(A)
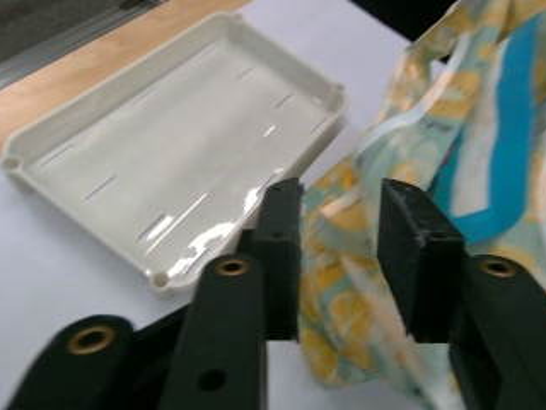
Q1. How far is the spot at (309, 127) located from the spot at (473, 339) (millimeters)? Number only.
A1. 420

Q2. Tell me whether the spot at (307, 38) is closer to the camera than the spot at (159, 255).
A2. No

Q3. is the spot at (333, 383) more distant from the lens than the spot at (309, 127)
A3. No

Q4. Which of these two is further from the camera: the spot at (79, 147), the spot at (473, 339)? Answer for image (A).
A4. spot at (79, 147)

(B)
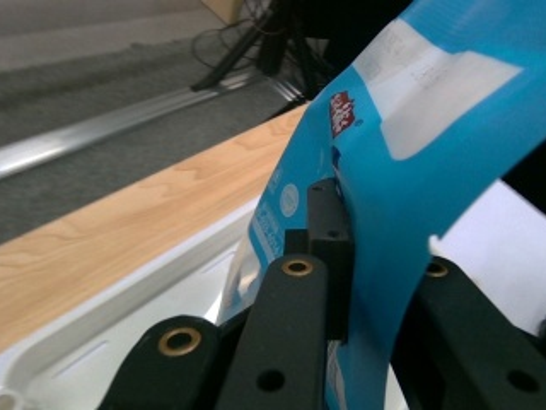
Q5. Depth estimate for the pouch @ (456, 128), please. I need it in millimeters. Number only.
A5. 66

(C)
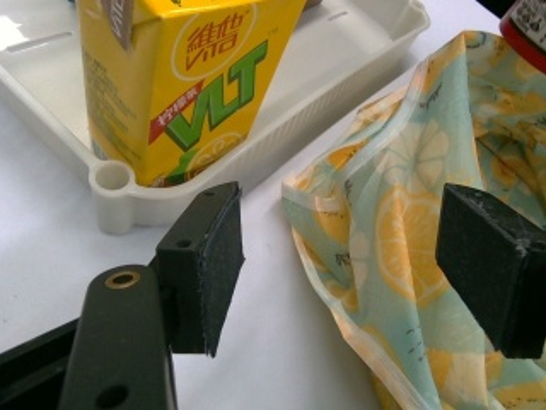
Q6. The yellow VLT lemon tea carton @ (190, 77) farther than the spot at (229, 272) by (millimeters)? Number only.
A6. 37

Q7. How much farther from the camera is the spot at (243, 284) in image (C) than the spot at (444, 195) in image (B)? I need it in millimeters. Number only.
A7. 124

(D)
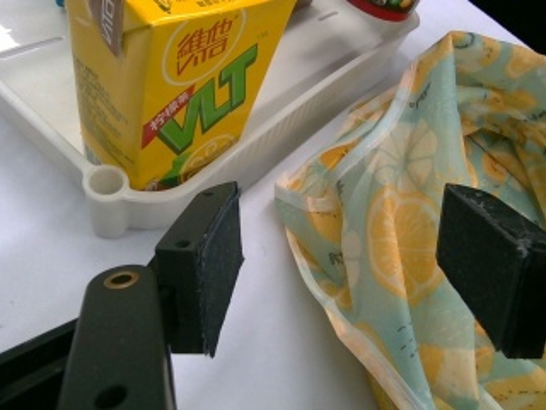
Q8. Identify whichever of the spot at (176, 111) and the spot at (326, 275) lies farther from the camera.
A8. spot at (326, 275)

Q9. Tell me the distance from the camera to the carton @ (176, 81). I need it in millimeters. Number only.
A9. 127

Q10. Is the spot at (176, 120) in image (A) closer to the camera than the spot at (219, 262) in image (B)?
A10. No

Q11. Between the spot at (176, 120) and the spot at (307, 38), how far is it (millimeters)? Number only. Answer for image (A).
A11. 254

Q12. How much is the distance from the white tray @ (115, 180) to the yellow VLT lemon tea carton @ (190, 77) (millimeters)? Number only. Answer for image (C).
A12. 56

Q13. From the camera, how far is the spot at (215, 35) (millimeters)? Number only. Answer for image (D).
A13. 121

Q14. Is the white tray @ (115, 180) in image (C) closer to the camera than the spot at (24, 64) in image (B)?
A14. Yes

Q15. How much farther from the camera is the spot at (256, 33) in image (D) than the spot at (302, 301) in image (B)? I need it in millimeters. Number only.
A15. 74

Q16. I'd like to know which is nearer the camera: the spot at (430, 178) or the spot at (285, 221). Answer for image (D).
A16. spot at (430, 178)

